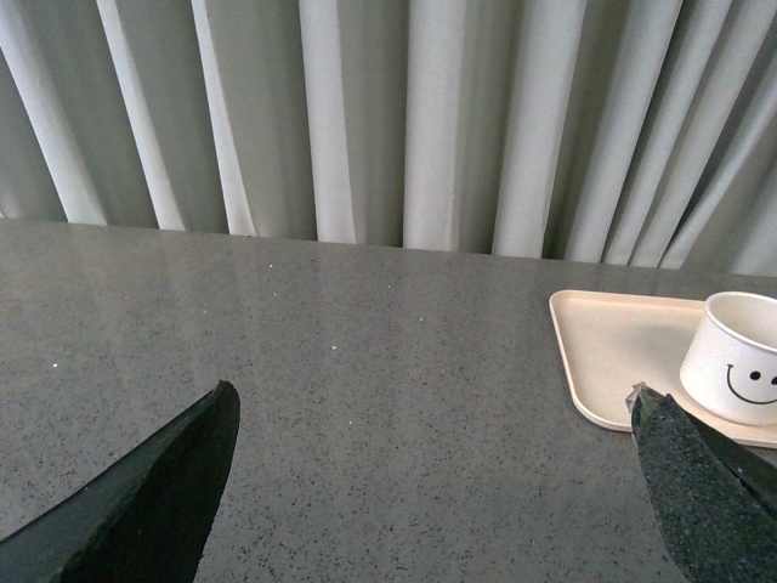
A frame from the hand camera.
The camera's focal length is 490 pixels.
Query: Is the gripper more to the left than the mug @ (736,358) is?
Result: yep
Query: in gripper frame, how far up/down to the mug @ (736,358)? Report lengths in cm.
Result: down by 17.4
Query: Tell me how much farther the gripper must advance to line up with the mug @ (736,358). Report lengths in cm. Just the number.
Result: 24.4
